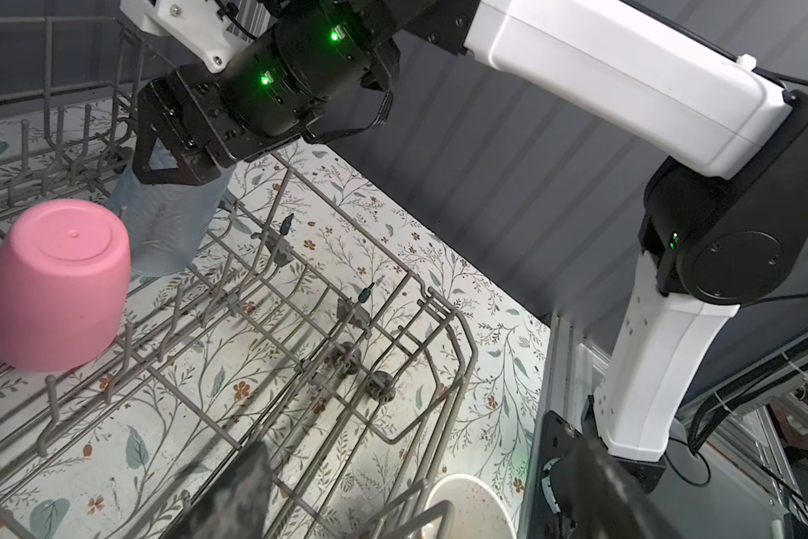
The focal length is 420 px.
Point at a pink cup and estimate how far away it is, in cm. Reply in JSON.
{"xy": [62, 261], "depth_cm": 25.2}
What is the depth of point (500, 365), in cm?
60.2
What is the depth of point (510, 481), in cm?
48.5
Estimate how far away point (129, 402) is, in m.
0.349
